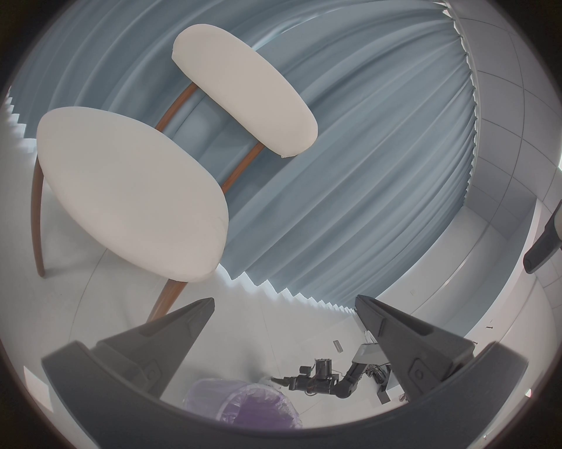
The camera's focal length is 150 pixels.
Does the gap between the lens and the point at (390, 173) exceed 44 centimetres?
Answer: Yes.
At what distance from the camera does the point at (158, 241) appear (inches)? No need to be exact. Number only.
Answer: 6
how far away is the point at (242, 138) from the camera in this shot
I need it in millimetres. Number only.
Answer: 468
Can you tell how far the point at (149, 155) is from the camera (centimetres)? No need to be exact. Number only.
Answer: 21
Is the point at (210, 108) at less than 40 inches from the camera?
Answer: Yes.
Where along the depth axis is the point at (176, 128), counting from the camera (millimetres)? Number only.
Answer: 399
